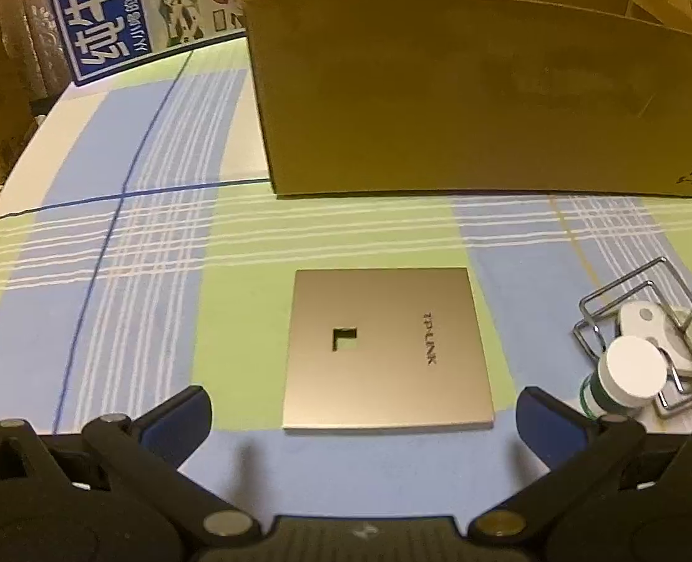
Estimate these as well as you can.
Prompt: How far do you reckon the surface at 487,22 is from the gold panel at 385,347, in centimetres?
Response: 16.1 cm

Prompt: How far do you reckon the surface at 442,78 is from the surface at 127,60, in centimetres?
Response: 37.1 cm

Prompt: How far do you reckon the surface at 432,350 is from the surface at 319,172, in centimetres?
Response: 12.8 cm

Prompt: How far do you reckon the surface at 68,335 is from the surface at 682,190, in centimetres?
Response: 41.7 cm

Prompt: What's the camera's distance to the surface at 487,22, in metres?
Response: 0.190 m

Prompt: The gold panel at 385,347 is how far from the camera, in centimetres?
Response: 20.5 cm

